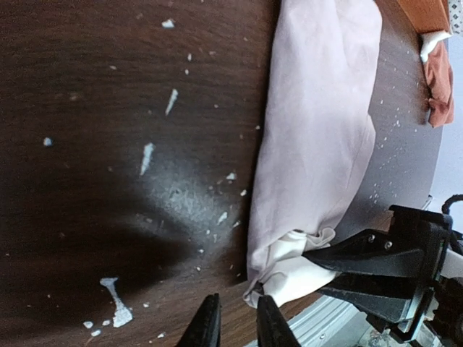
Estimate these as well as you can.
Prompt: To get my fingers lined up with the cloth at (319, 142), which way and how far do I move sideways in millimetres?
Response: right: 44 millimeters

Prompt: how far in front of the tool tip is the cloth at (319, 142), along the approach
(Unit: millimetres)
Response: approximately 66 millimeters

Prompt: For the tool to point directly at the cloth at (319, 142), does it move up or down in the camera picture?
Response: up

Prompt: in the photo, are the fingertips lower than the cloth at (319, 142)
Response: yes

